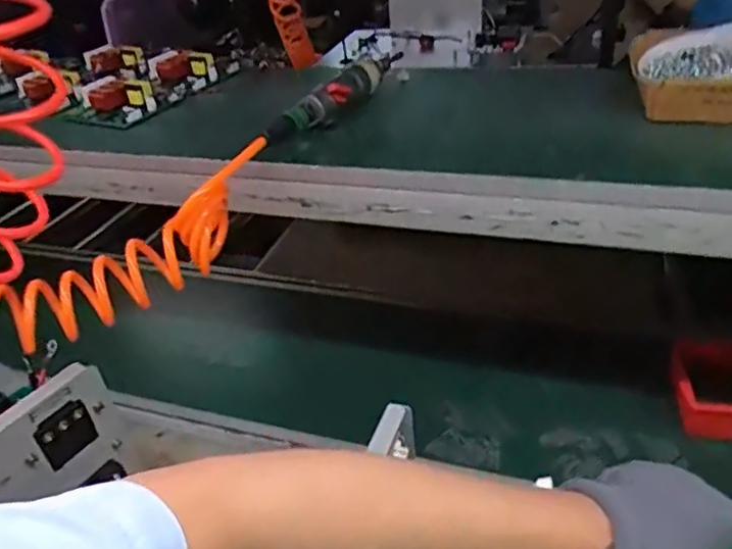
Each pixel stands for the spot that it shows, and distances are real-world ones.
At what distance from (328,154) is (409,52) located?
61.0 cm

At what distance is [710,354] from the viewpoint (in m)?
0.795

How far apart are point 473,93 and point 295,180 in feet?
0.849

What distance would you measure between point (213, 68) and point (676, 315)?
2.537 ft

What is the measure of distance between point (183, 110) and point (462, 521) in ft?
2.044

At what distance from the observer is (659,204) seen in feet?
1.610

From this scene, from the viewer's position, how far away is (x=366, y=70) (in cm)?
70.0

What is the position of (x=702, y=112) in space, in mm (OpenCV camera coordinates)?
(311, -149, 565)

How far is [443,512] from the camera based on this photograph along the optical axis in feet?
1.010

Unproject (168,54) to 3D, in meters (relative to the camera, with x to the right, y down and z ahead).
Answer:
(-0.272, -0.304, 0.843)

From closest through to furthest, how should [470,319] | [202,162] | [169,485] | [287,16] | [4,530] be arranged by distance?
[4,530] → [169,485] → [202,162] → [470,319] → [287,16]

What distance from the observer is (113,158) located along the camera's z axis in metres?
0.648

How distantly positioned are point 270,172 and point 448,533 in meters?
0.389

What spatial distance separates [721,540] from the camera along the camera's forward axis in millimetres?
366

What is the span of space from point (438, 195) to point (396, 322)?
1.783 ft

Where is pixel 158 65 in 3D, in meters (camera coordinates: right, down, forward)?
(-0.279, -0.281, 0.821)

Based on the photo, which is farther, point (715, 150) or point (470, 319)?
point (470, 319)

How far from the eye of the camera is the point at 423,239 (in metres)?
1.114

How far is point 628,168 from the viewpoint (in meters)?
0.644

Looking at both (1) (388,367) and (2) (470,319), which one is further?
(2) (470,319)

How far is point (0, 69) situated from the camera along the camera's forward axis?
0.891 meters

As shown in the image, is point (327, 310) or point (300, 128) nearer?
point (300, 128)

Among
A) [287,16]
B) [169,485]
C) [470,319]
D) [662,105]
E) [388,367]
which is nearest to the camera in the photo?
[169,485]
